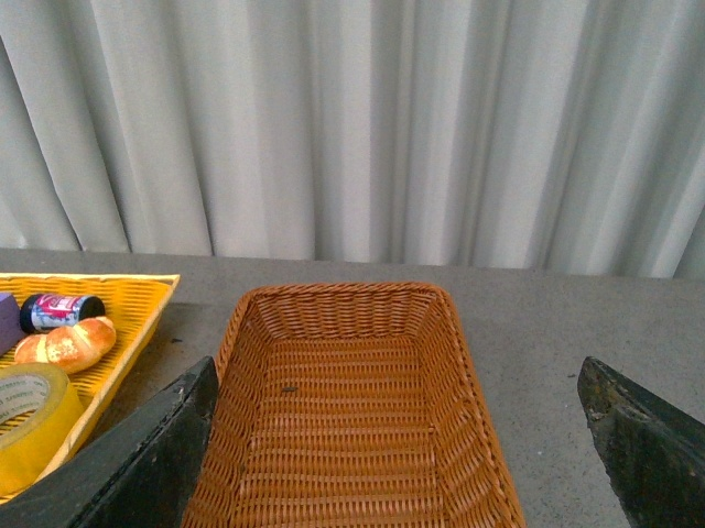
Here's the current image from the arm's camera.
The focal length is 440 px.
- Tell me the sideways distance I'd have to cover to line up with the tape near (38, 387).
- 29.9 centimeters to the left
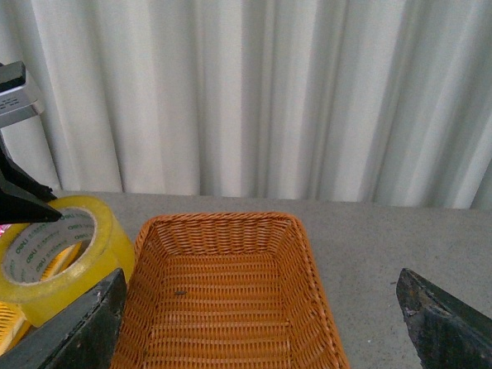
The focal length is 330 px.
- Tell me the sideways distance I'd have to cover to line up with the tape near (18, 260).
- 19.4 centimeters to the left
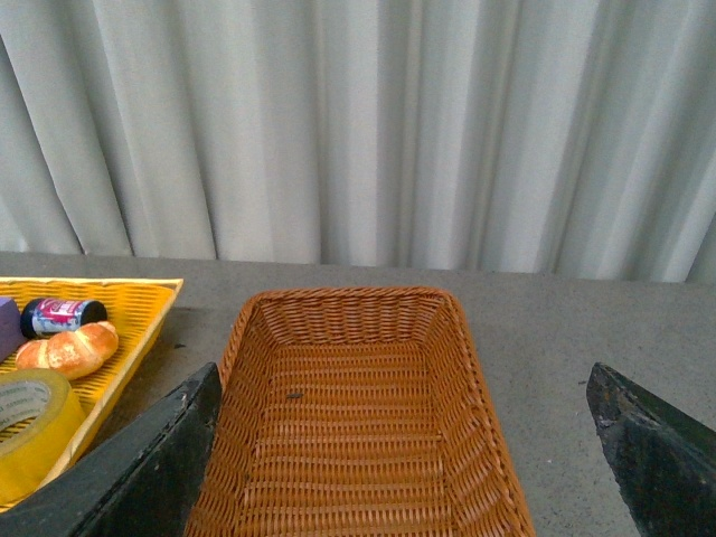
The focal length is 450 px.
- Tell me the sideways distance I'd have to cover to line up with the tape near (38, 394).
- 29.9 centimeters to the left
